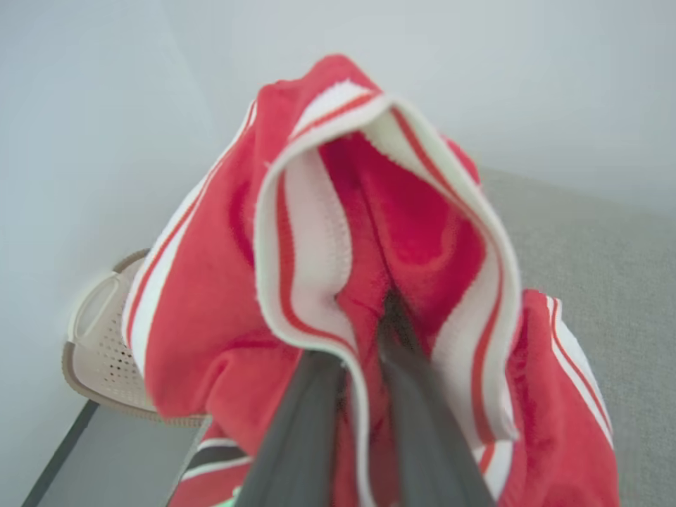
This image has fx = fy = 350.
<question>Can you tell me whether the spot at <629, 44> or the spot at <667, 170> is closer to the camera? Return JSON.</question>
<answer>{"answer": "spot at <629, 44>"}</answer>
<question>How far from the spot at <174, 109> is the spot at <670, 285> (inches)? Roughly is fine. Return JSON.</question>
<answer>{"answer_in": 24}</answer>
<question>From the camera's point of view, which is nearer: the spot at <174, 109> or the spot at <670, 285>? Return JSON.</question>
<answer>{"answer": "spot at <670, 285>"}</answer>
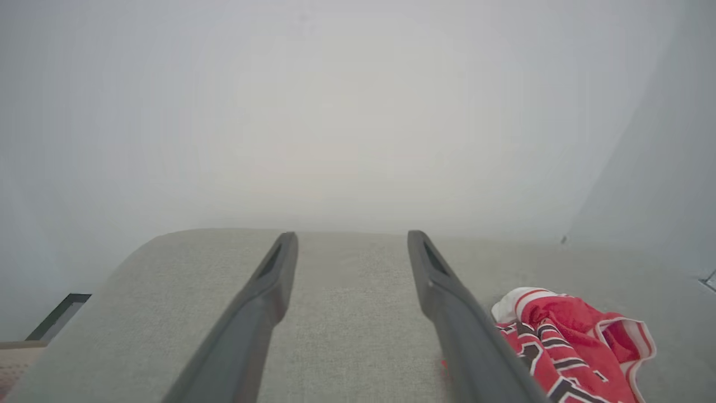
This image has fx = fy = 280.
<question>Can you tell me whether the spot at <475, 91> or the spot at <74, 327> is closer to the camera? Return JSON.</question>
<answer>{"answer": "spot at <74, 327>"}</answer>
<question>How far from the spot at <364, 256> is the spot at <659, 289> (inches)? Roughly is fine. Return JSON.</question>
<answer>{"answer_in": 19}</answer>
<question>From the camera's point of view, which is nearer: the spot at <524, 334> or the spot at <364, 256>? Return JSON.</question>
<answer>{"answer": "spot at <524, 334>"}</answer>
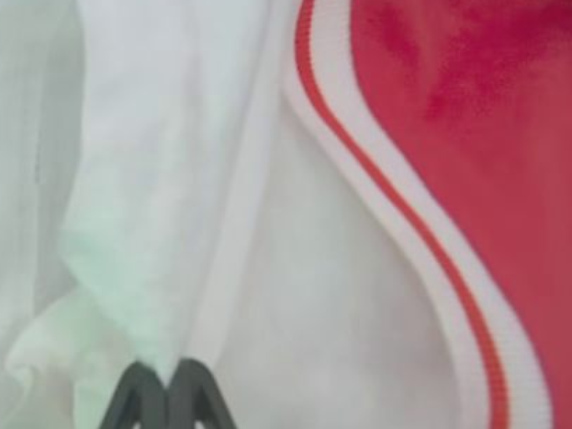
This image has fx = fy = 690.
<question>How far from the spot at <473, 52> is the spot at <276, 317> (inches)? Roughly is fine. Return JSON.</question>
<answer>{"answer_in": 3}</answer>
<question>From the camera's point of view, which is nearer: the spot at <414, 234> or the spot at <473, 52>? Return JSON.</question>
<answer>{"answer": "spot at <414, 234>"}</answer>
